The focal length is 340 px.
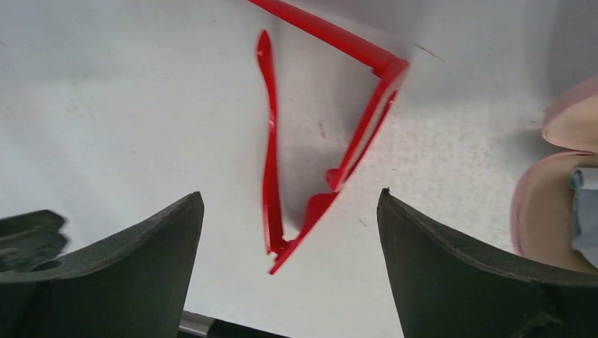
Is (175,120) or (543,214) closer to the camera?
(543,214)

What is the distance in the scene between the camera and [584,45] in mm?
129

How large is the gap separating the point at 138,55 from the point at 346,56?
127 mm

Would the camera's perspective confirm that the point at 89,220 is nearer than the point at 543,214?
No

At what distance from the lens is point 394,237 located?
128 mm

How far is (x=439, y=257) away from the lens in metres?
0.089

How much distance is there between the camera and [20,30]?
8.60 inches

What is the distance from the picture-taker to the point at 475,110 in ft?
0.512

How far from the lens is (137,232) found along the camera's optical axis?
0.098 m

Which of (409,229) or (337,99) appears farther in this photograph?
(337,99)

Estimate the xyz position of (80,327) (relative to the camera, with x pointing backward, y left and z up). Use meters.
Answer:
(-0.063, 0.042, -0.030)

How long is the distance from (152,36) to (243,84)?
0.060 metres

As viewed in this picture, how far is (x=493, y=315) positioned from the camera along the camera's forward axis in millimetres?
66

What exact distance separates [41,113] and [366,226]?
26.7 cm

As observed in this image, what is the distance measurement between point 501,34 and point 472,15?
14 mm

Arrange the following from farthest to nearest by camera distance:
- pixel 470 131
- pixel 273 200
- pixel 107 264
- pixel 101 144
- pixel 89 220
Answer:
pixel 89 220
pixel 101 144
pixel 273 200
pixel 470 131
pixel 107 264

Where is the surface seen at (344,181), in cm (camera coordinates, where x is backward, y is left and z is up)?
(-20.1, -2.7, -0.7)

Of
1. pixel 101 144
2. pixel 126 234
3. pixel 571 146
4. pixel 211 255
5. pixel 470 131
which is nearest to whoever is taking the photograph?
pixel 126 234

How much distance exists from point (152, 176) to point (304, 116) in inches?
5.73

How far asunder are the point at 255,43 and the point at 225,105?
0.044m

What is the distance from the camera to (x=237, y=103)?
0.196 metres

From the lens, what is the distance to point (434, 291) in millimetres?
93

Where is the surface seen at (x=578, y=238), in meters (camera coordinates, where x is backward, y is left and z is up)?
(-0.147, -0.121, -0.030)
